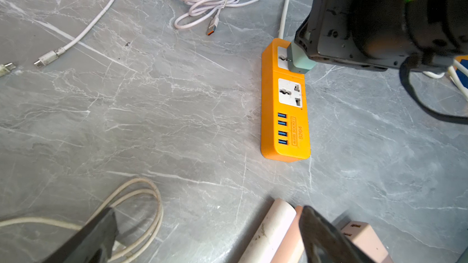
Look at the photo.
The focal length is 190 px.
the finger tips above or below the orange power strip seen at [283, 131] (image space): Below.
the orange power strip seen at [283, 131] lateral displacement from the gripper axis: Right by 9 cm.
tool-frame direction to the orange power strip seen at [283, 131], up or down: Down.
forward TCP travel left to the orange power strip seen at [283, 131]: 13 cm.
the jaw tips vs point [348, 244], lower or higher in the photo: Higher.
